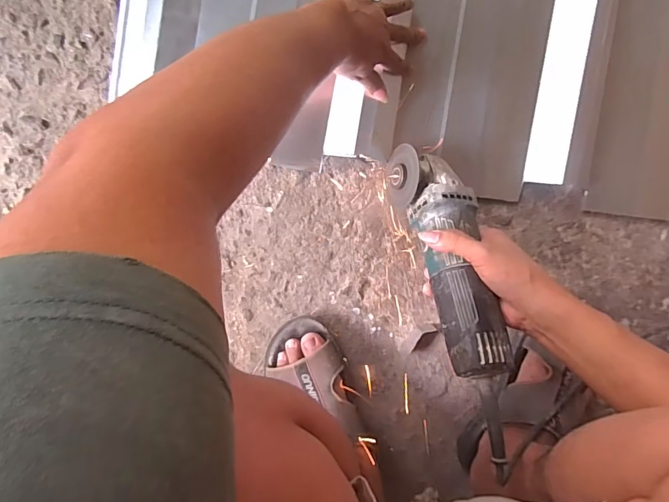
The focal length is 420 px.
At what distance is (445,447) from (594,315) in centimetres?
31.6

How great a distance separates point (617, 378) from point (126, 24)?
610 millimetres

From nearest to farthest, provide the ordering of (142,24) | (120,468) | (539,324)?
(120,468), (539,324), (142,24)

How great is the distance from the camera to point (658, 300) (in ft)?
2.01

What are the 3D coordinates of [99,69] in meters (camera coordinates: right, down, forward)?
(-0.283, -0.219, 0.464)

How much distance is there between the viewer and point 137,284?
0.12 metres

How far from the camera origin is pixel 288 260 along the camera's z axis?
54.1 cm

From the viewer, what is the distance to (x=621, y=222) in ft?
1.92

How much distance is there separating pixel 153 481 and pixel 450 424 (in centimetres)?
57.2

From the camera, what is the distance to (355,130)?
1.619ft

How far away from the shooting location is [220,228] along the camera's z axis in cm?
52.1

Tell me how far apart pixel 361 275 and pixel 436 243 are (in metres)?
0.14

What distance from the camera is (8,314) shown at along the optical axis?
0.337ft

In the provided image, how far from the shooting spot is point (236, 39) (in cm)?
22.7

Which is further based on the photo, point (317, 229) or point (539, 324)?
point (317, 229)

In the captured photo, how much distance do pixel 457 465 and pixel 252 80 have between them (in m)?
0.59

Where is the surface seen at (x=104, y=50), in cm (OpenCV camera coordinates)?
(-27.6, -24.0, 46.1)

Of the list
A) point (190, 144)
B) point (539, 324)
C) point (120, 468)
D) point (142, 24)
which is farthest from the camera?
point (142, 24)

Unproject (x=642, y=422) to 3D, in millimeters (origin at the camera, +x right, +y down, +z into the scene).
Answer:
(178, 98, 272)

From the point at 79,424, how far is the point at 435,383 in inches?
21.81

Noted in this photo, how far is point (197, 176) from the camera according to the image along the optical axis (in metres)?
0.16

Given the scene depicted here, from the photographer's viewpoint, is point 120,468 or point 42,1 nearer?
point 120,468

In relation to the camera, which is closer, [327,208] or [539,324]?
[539,324]
